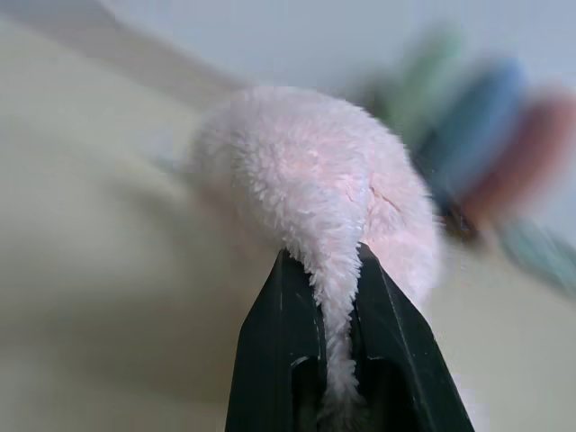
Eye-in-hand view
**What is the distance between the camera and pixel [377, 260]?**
Somewhere near 7.3 centimetres.

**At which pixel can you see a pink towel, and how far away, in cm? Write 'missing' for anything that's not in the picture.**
[310, 175], 8.6 centimetres

